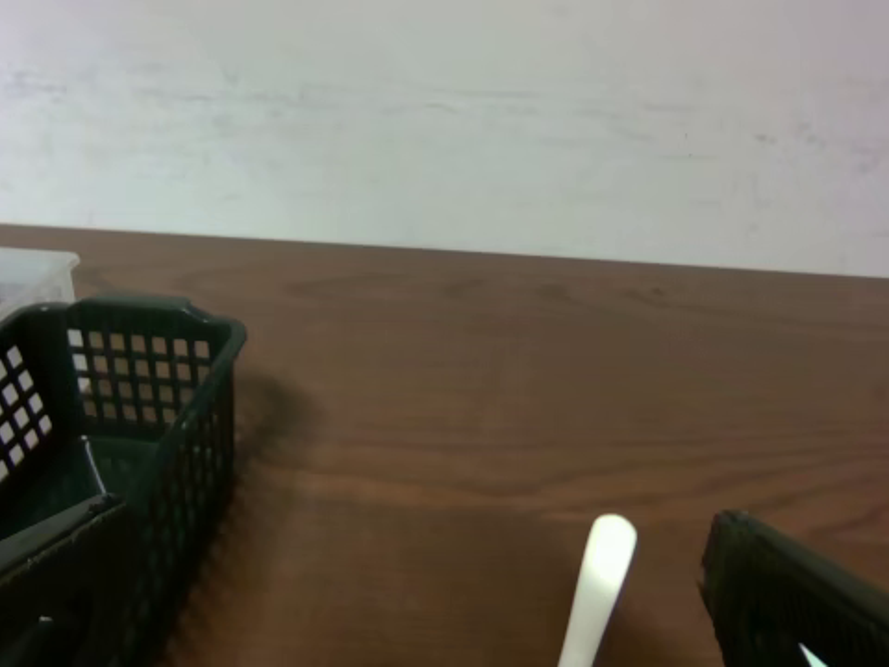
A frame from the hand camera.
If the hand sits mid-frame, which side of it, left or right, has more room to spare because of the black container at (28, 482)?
right
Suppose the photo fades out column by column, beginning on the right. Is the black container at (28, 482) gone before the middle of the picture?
no
